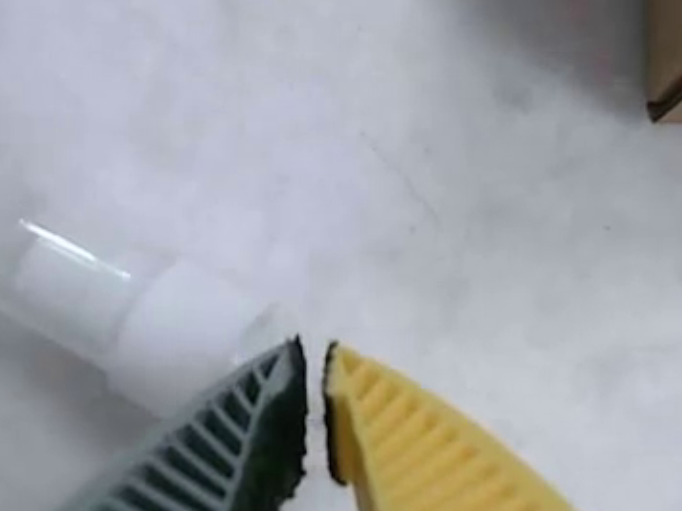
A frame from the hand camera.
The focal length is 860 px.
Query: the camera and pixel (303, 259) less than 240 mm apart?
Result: yes
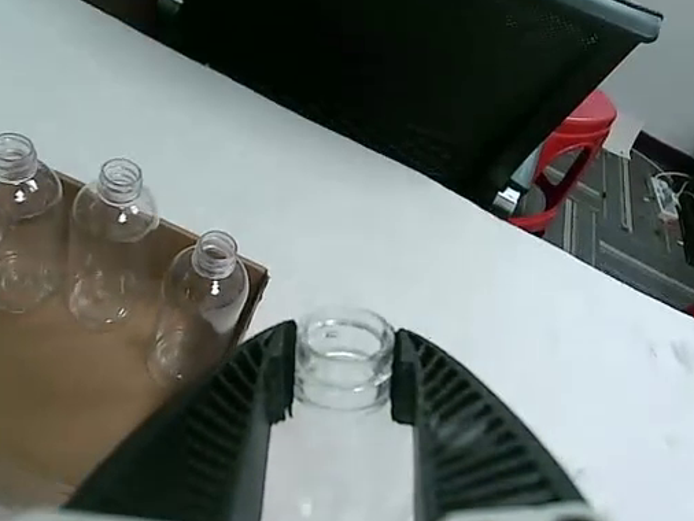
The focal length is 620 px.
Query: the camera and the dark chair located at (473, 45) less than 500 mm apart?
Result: no
